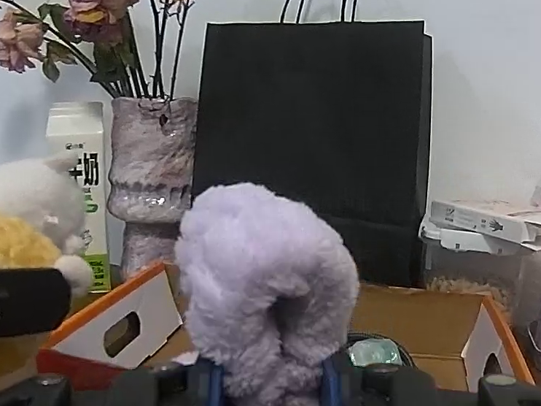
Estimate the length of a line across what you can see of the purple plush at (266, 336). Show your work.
Actual span ~ 3.4 cm
Edge pixels: (190, 336), (346, 338)
Apparent span = sqrt((346 - 190)**2 + (338 - 336)**2) = 156 px
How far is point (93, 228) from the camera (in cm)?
63.6
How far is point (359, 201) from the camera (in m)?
0.540
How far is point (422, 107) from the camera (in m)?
0.498
